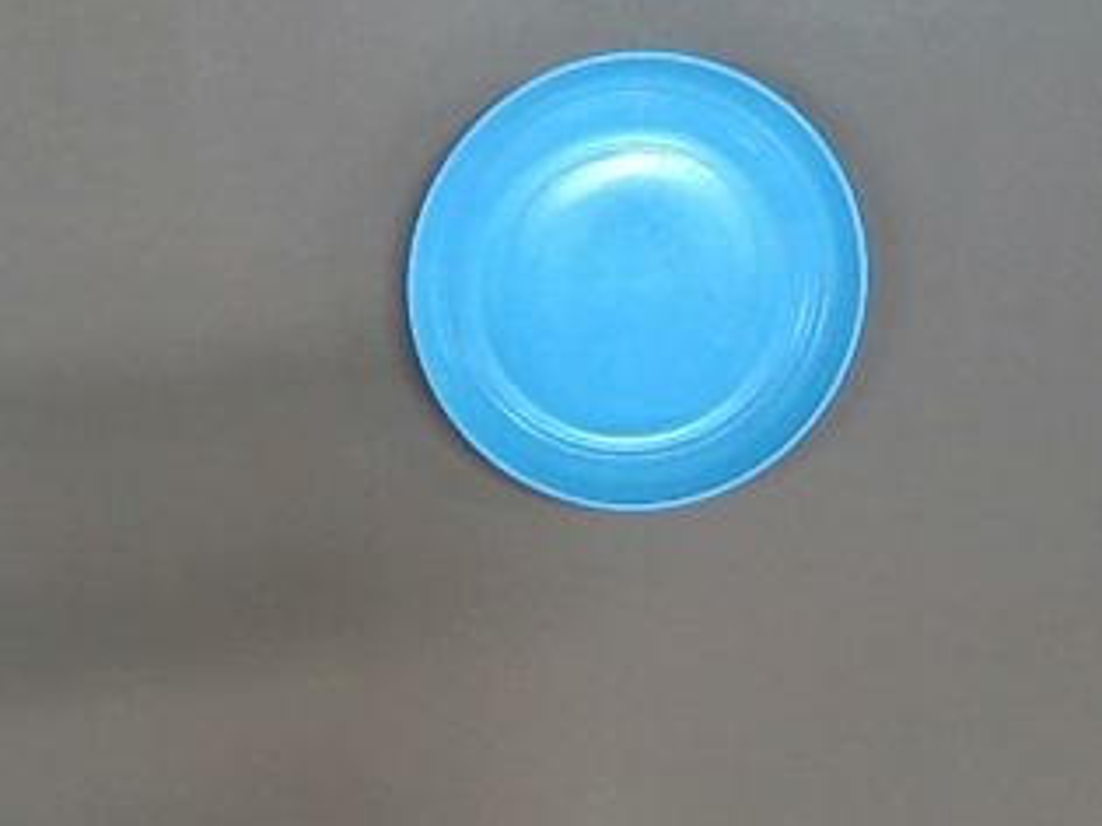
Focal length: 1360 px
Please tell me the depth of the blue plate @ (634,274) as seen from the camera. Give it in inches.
I'd estimate 23.5 inches.

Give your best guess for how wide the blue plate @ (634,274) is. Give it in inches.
I'd estimate 7.7 inches.

